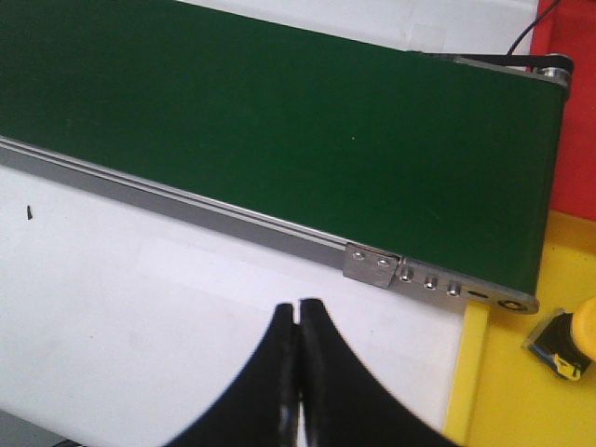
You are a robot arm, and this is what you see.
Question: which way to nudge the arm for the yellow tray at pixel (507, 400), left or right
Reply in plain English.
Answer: For the yellow tray at pixel (507, 400), it's right.

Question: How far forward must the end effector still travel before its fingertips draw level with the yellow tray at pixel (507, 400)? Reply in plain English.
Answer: Close to 14 centimetres.

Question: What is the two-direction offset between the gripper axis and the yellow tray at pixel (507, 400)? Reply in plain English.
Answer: Move the gripper 13 centimetres right and 15 centimetres down.

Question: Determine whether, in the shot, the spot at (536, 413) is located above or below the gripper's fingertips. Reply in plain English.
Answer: The spot at (536, 413) appears below the gripper's fingertips in the shot.

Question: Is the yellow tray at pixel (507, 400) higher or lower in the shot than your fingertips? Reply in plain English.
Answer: The yellow tray at pixel (507, 400) is lower in the shot.

